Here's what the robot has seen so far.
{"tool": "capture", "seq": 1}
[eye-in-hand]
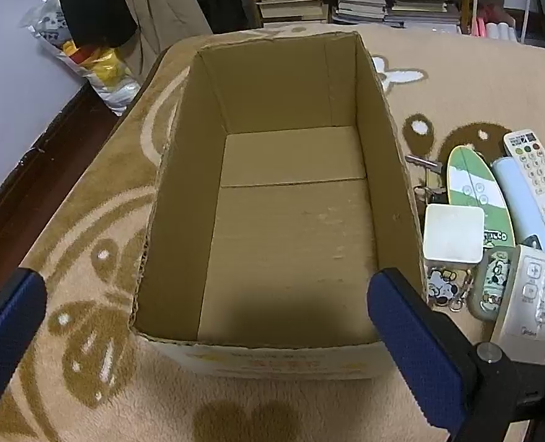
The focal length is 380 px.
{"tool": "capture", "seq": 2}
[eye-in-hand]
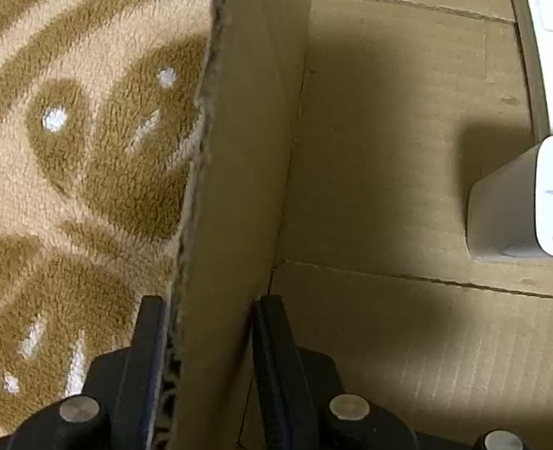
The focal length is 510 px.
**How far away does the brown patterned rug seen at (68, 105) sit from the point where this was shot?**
19.4cm.

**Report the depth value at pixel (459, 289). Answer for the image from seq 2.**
15.8cm.

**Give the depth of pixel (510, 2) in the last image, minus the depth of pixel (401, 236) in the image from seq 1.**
-4.8cm.

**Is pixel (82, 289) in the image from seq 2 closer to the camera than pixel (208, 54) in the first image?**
Yes.

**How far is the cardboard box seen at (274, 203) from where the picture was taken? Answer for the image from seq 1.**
32.8cm.

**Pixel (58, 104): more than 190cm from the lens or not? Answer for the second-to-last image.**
No.

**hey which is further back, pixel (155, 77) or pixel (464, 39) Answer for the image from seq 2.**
Pixel (155, 77).

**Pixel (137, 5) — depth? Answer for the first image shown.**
89.7cm.

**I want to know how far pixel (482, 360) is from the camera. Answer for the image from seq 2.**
15.5cm.

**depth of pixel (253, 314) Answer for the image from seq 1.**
27.5cm.

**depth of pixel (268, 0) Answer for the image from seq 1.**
98.6cm.

